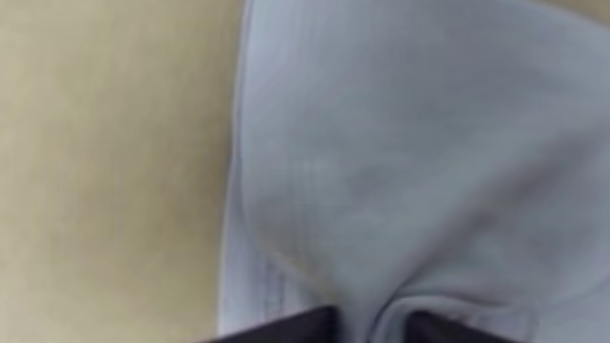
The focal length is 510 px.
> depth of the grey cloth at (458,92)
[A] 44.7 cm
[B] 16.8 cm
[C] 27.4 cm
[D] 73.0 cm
B
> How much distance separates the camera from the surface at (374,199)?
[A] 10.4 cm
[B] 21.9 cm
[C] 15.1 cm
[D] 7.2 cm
C
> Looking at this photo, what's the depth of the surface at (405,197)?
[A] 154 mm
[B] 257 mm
A
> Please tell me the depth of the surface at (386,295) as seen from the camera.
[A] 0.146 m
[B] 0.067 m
A
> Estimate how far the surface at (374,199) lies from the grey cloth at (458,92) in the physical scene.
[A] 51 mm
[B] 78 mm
A
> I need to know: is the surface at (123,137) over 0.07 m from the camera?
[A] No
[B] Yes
B
